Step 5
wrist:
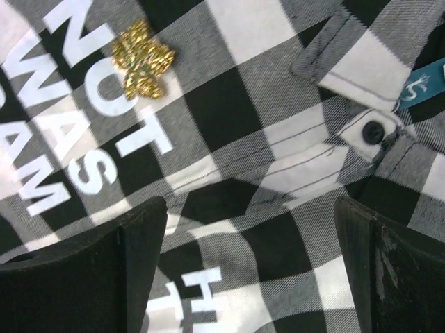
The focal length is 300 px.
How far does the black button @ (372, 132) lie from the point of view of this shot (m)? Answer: 0.150 m
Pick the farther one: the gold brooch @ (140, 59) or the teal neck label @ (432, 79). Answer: the gold brooch
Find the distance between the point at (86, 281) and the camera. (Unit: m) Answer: 0.081 m
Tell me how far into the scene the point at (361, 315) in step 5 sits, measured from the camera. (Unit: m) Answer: 0.109 m
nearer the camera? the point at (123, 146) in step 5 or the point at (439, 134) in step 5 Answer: the point at (439, 134) in step 5
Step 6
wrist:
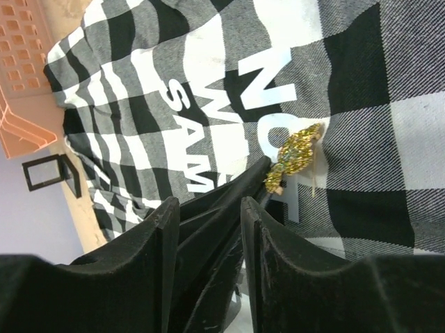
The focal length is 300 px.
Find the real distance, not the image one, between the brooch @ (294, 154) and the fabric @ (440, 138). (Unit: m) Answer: 0.065 m
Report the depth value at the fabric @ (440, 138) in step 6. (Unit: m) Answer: 0.125 m
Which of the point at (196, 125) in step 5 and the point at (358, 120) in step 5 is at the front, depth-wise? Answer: the point at (358, 120) in step 5
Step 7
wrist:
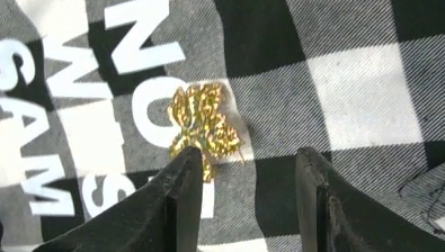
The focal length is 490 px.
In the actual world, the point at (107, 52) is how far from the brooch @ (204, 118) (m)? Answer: 0.059 m
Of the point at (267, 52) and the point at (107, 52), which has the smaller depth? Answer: the point at (267, 52)
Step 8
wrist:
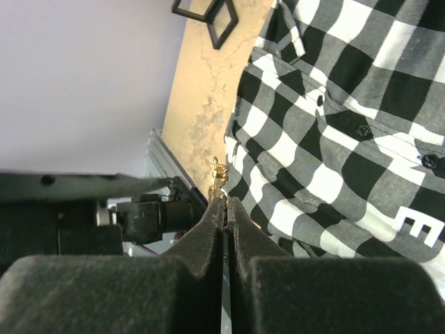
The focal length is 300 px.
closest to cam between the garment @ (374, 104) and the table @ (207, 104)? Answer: the garment
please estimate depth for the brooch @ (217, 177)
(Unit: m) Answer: 0.170 m
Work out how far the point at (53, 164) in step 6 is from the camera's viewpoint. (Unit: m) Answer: 0.603 m
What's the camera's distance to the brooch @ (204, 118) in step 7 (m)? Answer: 0.211 m
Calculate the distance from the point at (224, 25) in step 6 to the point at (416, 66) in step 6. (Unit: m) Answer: 0.111 m
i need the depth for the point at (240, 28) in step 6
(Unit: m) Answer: 0.181 m
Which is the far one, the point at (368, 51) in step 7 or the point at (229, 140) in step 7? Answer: the point at (229, 140) in step 7
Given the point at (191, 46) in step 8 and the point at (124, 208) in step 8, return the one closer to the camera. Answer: the point at (124, 208) in step 8
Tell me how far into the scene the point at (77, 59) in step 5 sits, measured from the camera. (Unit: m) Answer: 0.191 m
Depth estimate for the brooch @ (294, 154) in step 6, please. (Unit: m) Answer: 0.166 m
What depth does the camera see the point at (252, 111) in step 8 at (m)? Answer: 0.459 m
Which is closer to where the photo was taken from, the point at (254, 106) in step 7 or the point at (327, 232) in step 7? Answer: the point at (327, 232) in step 7
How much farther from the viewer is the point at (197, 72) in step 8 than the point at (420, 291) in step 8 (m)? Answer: 0.580 m
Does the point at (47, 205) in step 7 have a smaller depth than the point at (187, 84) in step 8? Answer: yes
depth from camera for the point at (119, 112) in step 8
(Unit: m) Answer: 0.737 m
